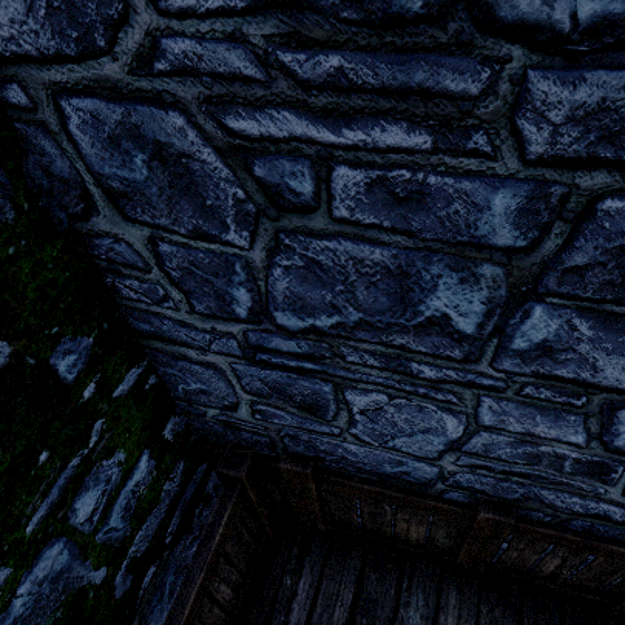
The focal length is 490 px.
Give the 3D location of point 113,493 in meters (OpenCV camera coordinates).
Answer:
(-0.84, 0.77, 2.18)

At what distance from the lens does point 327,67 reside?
103cm

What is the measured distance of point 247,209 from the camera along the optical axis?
140 cm

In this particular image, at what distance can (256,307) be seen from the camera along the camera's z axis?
1734 millimetres

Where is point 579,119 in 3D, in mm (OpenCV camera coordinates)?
(529, -380, 936)

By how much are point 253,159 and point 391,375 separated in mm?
923

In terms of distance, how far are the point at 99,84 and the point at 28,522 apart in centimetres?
143

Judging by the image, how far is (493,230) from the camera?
1190 mm

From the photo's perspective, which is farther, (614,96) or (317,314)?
(317,314)

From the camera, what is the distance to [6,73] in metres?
1.31

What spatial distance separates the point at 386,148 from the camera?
1.12 m

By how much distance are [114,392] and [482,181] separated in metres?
1.65

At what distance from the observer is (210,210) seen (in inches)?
57.1

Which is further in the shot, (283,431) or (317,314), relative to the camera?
(283,431)

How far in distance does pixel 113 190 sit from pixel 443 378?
1222 millimetres

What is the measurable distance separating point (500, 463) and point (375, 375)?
722 millimetres

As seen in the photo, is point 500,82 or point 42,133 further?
point 42,133

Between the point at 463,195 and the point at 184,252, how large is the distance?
0.91 metres

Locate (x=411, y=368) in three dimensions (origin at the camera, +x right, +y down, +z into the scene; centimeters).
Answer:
(35, 20, 172)

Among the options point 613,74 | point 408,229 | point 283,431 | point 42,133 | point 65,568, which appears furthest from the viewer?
point 283,431

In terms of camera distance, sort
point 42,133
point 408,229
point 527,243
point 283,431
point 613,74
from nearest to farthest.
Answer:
1. point 613,74
2. point 527,243
3. point 408,229
4. point 42,133
5. point 283,431

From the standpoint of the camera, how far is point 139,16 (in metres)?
1.08

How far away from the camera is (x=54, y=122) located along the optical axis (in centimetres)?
139
